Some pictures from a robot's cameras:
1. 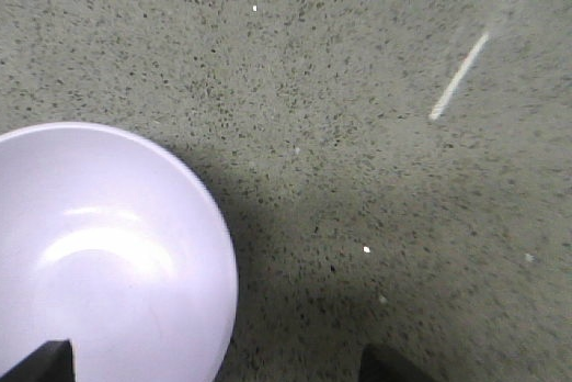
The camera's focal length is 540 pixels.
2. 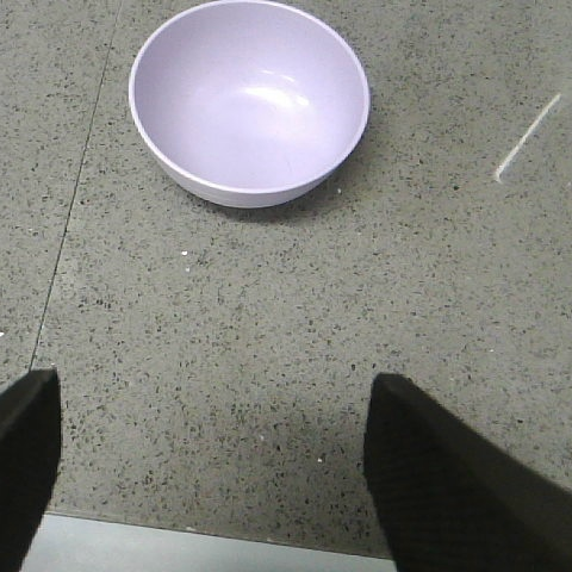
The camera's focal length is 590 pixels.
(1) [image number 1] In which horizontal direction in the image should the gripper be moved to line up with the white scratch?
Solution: right
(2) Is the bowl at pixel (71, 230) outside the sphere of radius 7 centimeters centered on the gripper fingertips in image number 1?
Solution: Yes.
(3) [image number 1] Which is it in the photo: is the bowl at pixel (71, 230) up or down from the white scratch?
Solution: down
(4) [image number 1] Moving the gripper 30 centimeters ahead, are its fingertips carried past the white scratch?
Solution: Yes.
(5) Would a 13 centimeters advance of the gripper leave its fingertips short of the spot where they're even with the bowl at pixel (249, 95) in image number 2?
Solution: Yes.
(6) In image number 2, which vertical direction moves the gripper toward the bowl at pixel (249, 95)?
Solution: up
